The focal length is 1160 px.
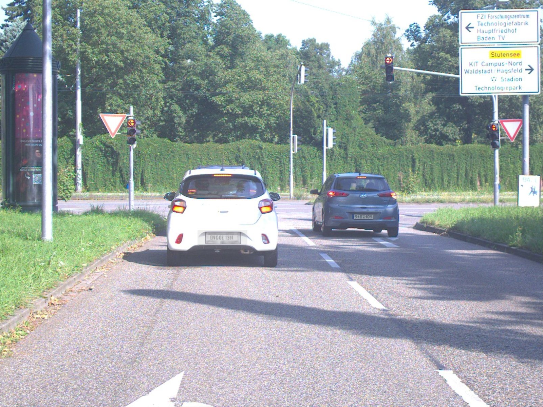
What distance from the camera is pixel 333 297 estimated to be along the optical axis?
13.7 meters

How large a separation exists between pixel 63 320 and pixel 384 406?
503 cm

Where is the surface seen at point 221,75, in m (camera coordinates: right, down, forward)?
(-3.25, -8.18, 74.89)

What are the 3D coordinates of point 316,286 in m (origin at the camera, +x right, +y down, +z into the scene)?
(0.57, 1.06, 14.92)

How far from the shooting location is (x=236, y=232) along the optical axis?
17093mm

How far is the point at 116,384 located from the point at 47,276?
17.5 ft

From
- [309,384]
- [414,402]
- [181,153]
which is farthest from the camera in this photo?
[181,153]

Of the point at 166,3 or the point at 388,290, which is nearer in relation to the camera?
the point at 388,290

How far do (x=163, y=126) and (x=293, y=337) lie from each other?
6602 cm

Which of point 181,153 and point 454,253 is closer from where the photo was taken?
point 454,253

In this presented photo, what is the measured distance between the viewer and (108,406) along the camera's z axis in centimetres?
731

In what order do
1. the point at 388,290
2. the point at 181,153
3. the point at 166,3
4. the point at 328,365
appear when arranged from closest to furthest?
the point at 328,365
the point at 388,290
the point at 181,153
the point at 166,3

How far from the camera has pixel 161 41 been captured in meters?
68.5

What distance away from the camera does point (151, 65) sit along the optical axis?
68389mm

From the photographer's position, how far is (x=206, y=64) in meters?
74.0

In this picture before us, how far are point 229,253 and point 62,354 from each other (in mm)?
8372

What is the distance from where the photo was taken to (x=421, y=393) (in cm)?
789

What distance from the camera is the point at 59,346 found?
9.76 metres

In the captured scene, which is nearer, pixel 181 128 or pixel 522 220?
pixel 522 220

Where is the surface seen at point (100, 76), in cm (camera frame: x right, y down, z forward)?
(-999, -737, 6777)

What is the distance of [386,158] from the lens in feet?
232

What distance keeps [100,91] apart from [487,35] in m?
40.9

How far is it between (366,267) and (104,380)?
10074 millimetres
